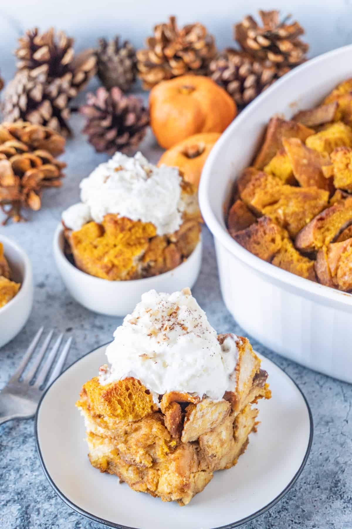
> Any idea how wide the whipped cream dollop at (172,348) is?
6.1 cm
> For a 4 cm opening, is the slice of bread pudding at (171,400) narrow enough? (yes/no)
No
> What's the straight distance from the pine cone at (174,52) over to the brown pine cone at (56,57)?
10.3 cm
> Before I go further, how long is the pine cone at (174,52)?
6.9 cm
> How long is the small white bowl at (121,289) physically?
8.1 cm
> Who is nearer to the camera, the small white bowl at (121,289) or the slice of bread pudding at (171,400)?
The slice of bread pudding
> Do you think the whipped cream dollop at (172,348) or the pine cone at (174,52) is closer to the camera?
The whipped cream dollop
